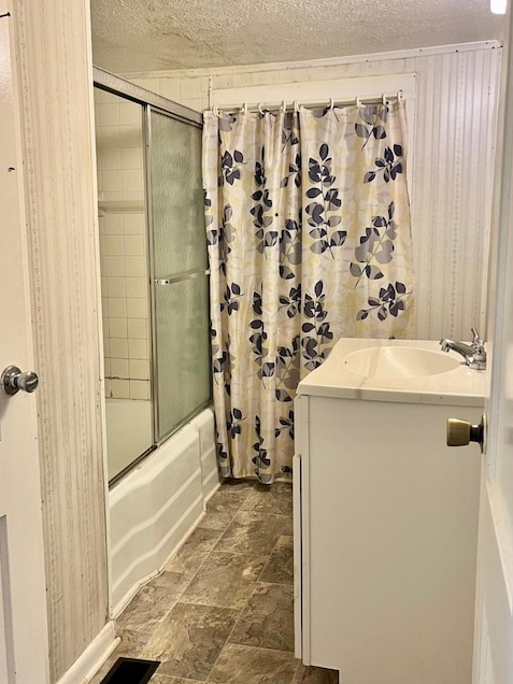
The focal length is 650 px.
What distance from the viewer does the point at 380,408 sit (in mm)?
1785

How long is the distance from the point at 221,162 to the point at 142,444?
58.3 inches

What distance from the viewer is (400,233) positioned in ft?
10.2

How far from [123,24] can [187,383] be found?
1.65 metres

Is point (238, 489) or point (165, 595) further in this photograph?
point (238, 489)

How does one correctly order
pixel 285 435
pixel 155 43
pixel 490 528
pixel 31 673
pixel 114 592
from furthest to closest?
pixel 285 435
pixel 155 43
pixel 114 592
pixel 31 673
pixel 490 528

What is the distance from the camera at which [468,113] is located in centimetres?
296

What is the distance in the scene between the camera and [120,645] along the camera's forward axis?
219cm

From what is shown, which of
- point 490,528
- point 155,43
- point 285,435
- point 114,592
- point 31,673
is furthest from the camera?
point 285,435

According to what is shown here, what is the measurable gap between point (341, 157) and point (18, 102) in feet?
6.02

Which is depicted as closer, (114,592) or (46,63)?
(46,63)

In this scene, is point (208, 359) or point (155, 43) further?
point (208, 359)

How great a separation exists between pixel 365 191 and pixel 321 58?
0.68 metres

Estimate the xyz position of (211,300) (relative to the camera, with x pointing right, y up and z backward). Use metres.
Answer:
(-0.24, 0.22, -3.43)

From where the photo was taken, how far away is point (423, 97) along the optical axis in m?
3.02

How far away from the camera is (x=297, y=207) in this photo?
127 inches

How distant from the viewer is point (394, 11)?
8.13ft

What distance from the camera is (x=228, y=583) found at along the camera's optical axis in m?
2.57

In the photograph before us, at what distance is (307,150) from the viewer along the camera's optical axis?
313cm

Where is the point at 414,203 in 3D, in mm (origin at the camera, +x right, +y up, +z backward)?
(753, 660, -3095)

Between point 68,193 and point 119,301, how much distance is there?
97 cm

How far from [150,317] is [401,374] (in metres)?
1.12

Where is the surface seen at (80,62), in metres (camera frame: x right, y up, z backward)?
(-0.52, 0.82, -1.87)
